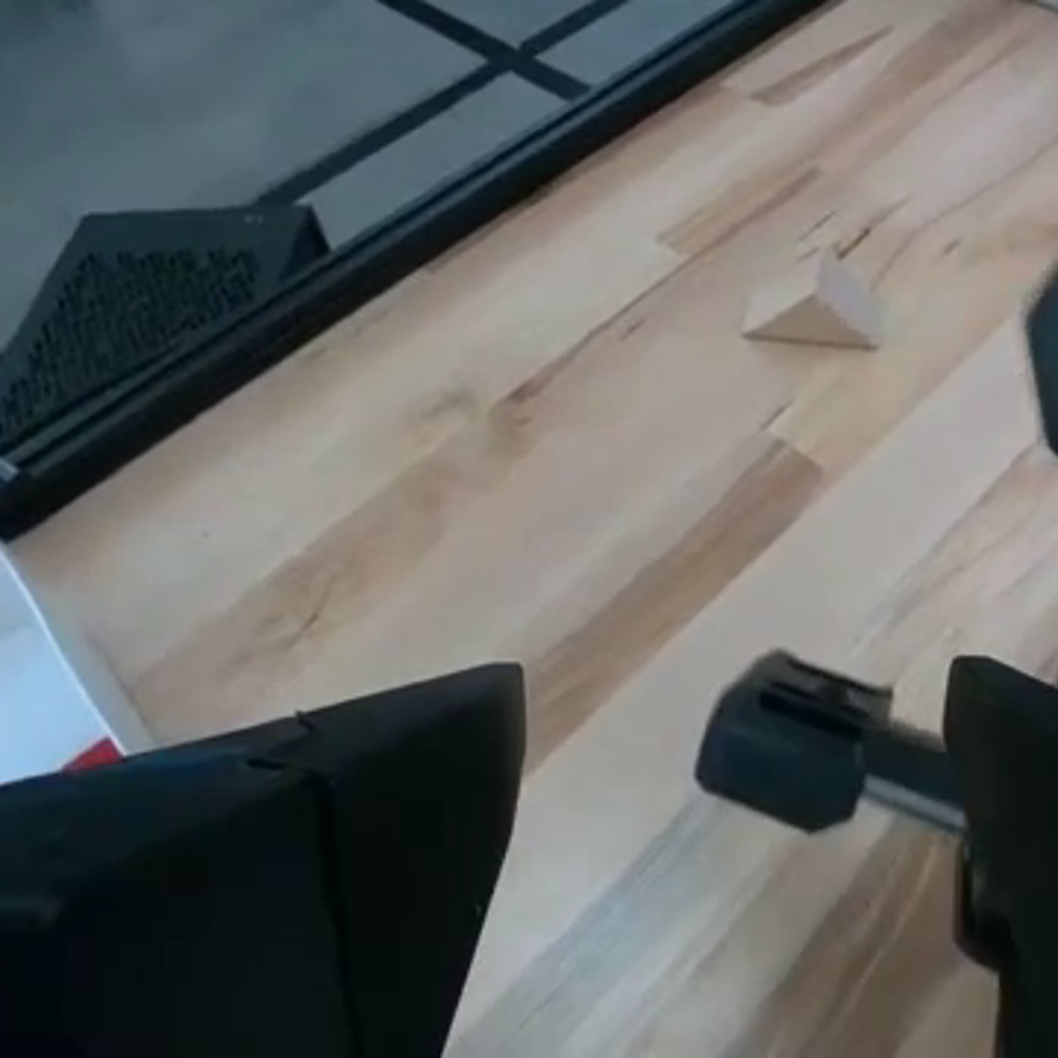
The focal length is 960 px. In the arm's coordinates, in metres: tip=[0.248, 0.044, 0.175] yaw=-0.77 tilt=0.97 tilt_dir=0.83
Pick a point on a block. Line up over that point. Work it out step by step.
Block: at (815, 307)
Where the gripper would land: (712, 1006)
Gap right in the picture ≈ 0.053 m
Gap up in the picture ≈ 0.254 m
Picture right, in the arm's axes = (cos(yaw), sin(yaw)) = (cos(-0.77), sin(-0.77)) = (0.718, -0.696)
Picture up, in the arm's axes = (-sin(yaw), cos(yaw)) = (0.696, 0.718)
Move = gap right · picture right + gap up · picture up = 0.053 · (0.718, -0.696) + 0.254 · (0.696, 0.718) = (0.215, 0.145) m
New position = tip + move = (0.248, 0.044) + (0.215, 0.145) = (0.463, 0.189) m
Length of the move = √(0.215² + 0.145²) = 0.259 m
Lined up already (within 0.02 m)? 0.259 ≥ 0.02, so no
